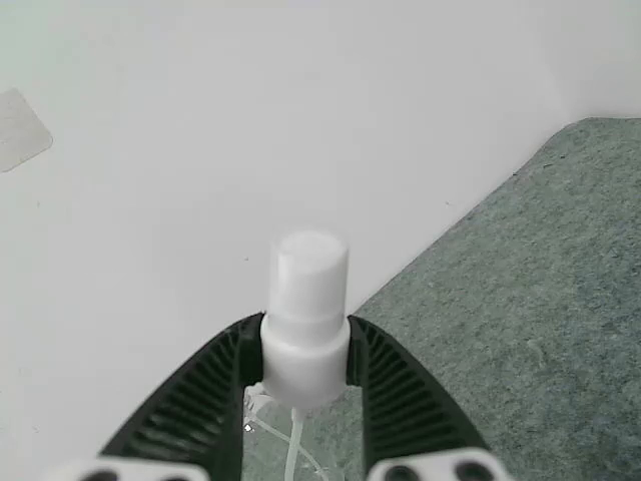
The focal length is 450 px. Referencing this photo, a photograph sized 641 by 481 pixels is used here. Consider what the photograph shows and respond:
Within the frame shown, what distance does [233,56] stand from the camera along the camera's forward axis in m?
0.33

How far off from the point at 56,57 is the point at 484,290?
331 millimetres

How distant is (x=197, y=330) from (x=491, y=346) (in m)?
0.24

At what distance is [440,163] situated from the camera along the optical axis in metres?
0.39

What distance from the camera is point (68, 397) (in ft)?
1.28

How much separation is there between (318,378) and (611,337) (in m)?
0.18

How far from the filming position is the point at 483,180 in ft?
1.30

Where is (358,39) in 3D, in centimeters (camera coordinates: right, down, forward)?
(3.1, -14.9, 34.2)

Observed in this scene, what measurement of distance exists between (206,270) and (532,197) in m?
0.26

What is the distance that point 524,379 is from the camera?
0.24 metres

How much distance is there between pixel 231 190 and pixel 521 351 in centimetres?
23.4

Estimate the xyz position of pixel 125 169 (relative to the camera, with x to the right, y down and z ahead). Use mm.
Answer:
(-143, -51, 340)

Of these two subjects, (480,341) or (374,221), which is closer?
(480,341)

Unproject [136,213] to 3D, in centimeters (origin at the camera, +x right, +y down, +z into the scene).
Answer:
(-14.0, -1.8, 35.2)

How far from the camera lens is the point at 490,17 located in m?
0.35

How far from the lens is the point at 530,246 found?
0.31 metres

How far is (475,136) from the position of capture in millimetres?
381

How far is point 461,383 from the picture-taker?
0.27 metres

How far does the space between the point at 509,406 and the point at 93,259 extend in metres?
0.31
